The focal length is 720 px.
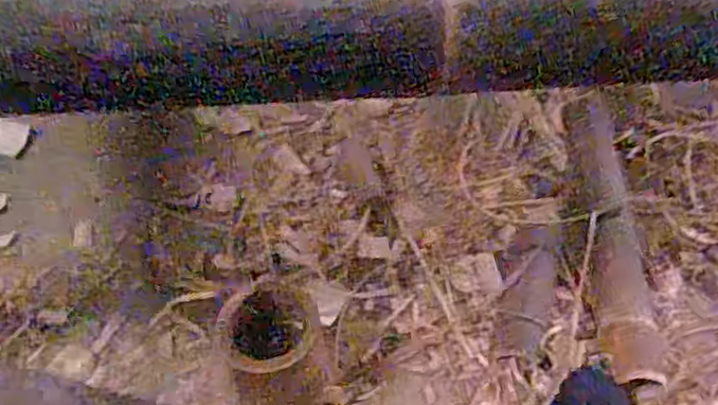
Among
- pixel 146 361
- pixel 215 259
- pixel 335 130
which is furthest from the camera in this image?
pixel 335 130

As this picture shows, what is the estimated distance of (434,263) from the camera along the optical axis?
2.485 ft

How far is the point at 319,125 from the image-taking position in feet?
2.91

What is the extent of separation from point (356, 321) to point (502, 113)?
1.193ft

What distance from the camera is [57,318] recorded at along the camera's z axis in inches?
27.66

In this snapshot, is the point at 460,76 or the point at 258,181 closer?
the point at 258,181

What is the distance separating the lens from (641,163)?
83.5cm

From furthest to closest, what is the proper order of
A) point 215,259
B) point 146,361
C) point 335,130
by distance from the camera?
point 335,130
point 215,259
point 146,361

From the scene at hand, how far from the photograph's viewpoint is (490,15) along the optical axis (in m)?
0.92

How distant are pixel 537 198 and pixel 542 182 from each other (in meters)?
0.03

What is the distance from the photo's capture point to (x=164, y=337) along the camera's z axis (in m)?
0.70

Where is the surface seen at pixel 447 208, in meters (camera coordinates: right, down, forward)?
(0.099, 0.007, 0.812)

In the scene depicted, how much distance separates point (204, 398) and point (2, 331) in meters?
0.20

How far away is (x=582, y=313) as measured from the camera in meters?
0.71

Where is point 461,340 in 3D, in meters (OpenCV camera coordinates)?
(0.100, 0.136, 0.708)

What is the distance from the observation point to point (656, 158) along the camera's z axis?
84.4cm

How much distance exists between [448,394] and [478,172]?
0.29 meters

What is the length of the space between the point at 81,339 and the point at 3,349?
0.07m

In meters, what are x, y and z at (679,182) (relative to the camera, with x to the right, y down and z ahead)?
(0.375, -0.023, 0.844)

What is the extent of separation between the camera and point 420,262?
759 millimetres

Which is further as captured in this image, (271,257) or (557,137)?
(557,137)

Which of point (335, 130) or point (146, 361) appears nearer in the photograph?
point (146, 361)

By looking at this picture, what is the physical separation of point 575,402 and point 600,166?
0.896ft
